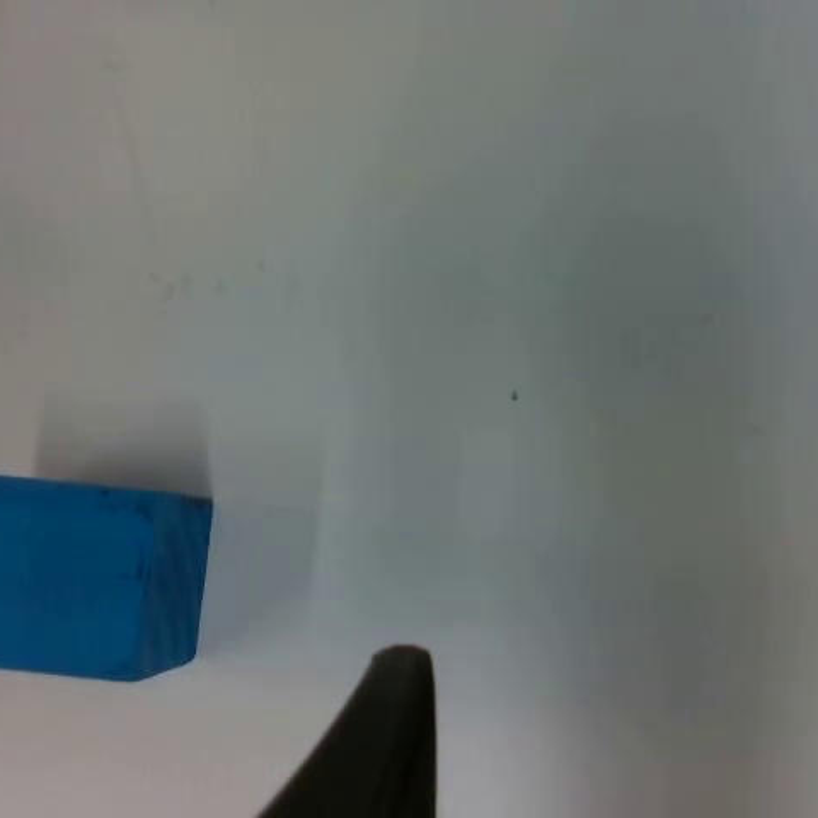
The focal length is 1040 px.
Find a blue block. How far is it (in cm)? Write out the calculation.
Position in the image: (80, 578)
Opposite edges: (70, 673), (89, 487)
Size in the image = sqrt((89 - 70)^2 + (673 - 487)^2) = 187 px
True size: about 4.7 cm
Distance from the camera = focal length * true size / size in the image = 1040 * 4.7 / 187 = 26.1 cm
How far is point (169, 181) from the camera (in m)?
0.330
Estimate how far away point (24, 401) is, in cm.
32.2
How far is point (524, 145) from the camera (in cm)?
32.7
